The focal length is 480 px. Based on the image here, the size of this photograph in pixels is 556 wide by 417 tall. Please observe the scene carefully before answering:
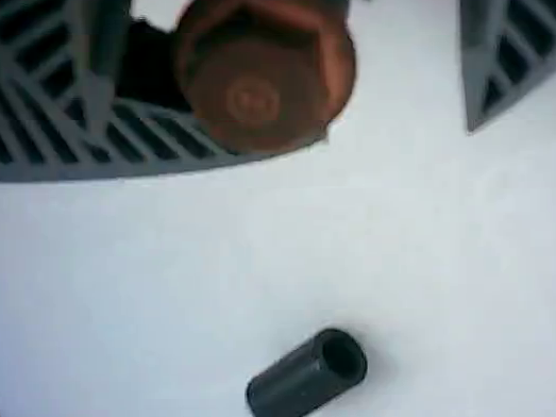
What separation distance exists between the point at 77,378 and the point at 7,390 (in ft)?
0.074

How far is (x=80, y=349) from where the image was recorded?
18.6cm

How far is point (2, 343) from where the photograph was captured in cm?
17.7

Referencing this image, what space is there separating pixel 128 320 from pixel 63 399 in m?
0.036

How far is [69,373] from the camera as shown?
0.180 metres

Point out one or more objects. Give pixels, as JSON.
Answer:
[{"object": "copper bolt", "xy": [266, 63]}]

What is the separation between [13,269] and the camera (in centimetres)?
18.7

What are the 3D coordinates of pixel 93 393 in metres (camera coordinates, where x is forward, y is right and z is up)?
(0.180, -0.069, -0.069)

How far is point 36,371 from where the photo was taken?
0.580ft

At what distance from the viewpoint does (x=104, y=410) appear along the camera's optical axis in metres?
0.179

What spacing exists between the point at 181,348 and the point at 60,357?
1.77 inches

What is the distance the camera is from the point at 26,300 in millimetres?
185

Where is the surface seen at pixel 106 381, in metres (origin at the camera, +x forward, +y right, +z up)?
(0.184, -0.065, -0.065)

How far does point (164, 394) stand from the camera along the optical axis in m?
0.189
